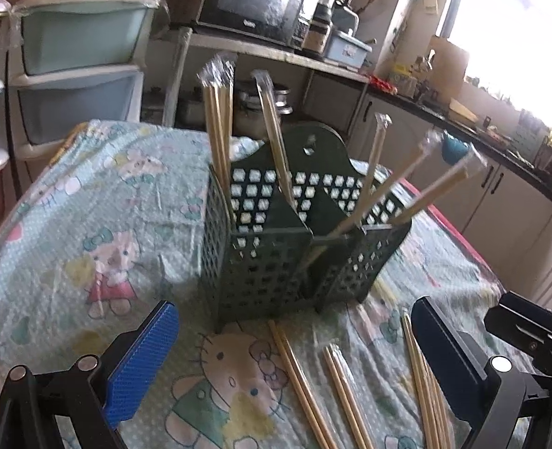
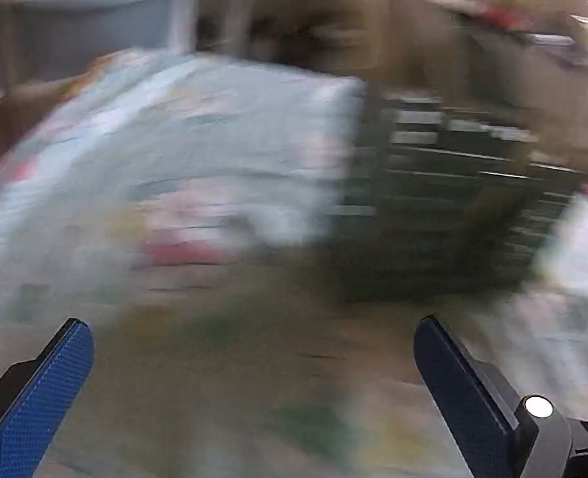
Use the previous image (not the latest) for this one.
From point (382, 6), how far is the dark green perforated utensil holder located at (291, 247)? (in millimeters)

1932 mm.

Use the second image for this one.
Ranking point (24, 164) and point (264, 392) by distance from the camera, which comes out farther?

Point (24, 164).

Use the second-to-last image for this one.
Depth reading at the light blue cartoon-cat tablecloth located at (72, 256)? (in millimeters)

242 mm.

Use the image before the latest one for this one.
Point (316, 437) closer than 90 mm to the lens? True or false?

False.

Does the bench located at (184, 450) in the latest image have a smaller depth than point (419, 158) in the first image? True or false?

True.

